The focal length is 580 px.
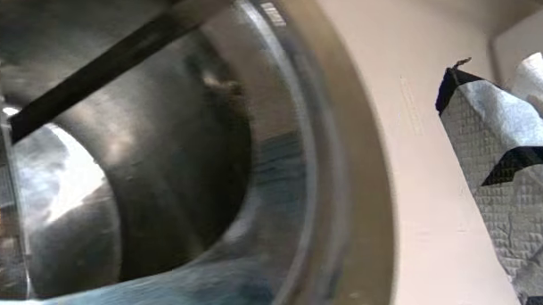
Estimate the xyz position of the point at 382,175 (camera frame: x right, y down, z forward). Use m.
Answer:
(0.050, 0.010, 0.280)

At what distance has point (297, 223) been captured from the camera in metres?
0.240

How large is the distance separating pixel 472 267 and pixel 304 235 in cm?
10.9

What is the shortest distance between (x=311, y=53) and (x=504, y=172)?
7.31 inches

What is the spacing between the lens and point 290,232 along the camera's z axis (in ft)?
0.779

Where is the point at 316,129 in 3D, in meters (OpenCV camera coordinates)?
(0.019, -0.011, 0.265)

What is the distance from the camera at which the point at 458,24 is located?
1.262 ft

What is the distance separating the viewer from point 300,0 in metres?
0.293

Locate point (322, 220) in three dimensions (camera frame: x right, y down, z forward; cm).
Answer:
(2.0, 2.8, 24.6)

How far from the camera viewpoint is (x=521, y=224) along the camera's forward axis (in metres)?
0.098

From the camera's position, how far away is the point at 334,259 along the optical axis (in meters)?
0.240

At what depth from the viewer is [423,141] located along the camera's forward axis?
0.320 m

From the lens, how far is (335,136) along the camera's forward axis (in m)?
0.270

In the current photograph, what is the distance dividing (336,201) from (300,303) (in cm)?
5.0

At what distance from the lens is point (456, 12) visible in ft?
1.275
